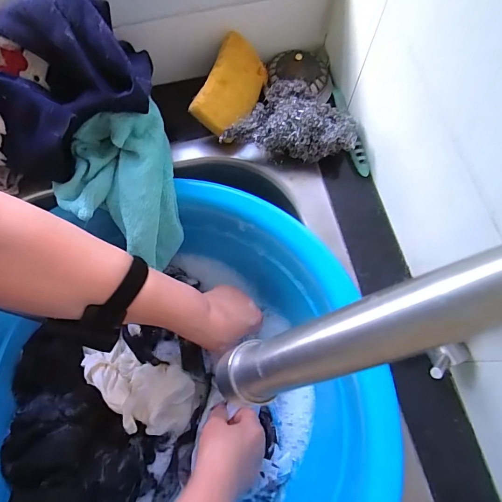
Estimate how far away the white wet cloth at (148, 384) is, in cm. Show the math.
Edge pixels: (87, 383), (203, 383)
True span ≈ 14.3 cm
Span in the image = 203 - 87 = 116 px
Focal length ≈ 360 px
Distance = focal length × true span / span in the image = 360 × 14.3 / 116 = 44.4 cm
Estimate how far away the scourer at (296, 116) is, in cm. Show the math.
Edge pixels: (242, 118), (352, 148)
True span ≈ 13.1 cm
Span in the image = √((352 - 242)² + (148 - 118)²) = 114 px
Distance = focal length × true span / span in the image = 360 × 13.1 / 114 = 41.4 cm
